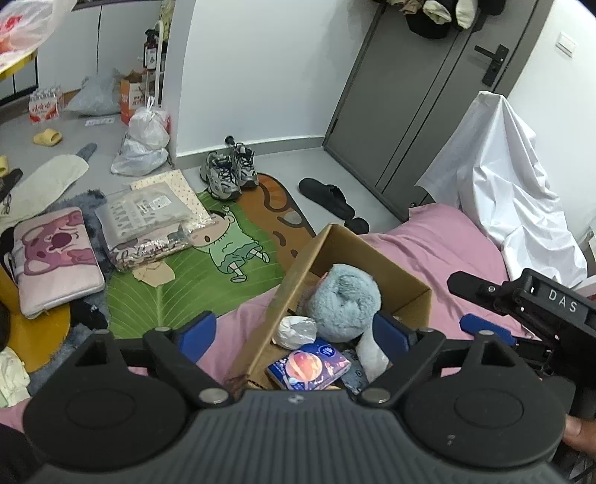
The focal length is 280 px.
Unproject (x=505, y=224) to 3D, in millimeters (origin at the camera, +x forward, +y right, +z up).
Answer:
(596, 574, 67)

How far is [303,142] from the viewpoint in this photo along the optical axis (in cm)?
146.4

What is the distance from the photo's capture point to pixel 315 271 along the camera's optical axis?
0.357m

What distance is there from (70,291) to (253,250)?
61.0cm

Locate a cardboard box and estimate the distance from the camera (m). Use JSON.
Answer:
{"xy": [373, 257], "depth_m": 0.308}

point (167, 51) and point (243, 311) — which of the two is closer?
point (243, 311)

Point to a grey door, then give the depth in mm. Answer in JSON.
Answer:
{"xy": [410, 93], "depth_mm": 1056}

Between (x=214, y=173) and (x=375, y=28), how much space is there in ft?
3.572

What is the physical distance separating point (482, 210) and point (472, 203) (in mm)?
32

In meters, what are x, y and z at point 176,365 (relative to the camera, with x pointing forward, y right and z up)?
(0.070, -0.034, -0.034)

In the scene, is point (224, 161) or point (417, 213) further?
point (224, 161)

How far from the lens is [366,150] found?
136.9cm

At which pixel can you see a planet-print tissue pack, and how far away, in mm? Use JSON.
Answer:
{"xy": [309, 367], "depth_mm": 255}

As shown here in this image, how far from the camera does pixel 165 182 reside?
983mm

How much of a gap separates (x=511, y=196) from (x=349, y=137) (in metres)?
0.976

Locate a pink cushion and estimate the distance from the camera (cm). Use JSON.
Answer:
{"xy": [56, 257], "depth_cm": 57.8}

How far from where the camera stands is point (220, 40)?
76.7 centimetres

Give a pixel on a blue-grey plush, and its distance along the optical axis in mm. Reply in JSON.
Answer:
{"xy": [345, 302], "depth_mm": 278}

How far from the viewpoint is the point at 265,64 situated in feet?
3.140

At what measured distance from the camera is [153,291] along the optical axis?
0.726m

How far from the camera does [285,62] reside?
39.37 inches

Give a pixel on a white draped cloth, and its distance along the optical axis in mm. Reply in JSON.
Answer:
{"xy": [503, 186], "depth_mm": 610}

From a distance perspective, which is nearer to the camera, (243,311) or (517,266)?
(243,311)
